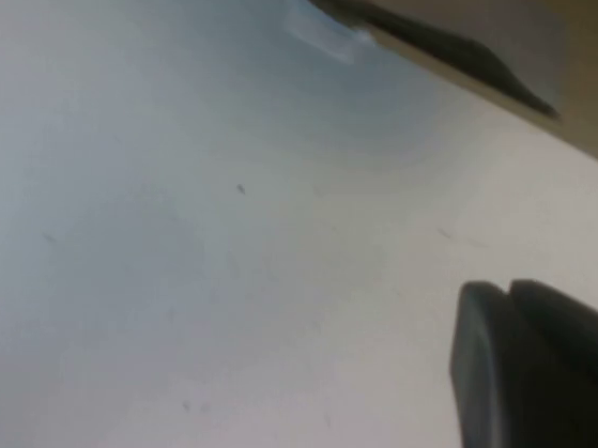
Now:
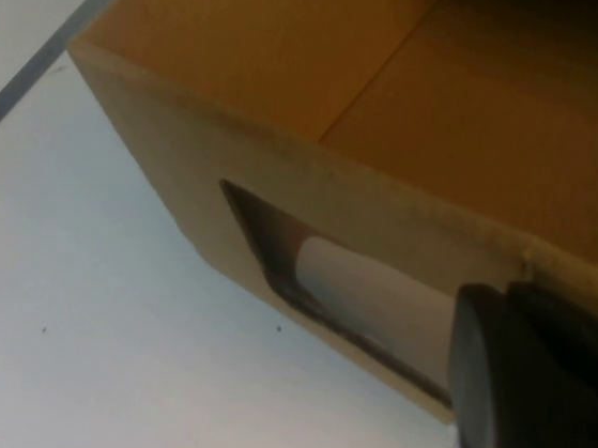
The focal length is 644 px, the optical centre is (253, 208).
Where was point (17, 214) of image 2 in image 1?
out of view
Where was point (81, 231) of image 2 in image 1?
out of view
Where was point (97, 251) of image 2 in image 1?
out of view
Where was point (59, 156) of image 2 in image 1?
out of view
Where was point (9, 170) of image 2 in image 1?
out of view
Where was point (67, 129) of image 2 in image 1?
out of view
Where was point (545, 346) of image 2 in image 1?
on the gripper
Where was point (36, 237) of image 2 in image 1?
out of view
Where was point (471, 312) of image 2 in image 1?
on the gripper
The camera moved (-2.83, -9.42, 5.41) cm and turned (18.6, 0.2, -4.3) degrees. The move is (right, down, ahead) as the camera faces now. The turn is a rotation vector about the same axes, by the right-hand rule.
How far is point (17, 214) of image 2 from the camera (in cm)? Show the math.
Match in image 1: out of view, so can't triangulate
Depth by eye ~ 50.2 cm
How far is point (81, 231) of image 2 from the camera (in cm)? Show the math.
Match in image 1: out of view, so can't triangulate
Depth by eye ~ 47.8 cm
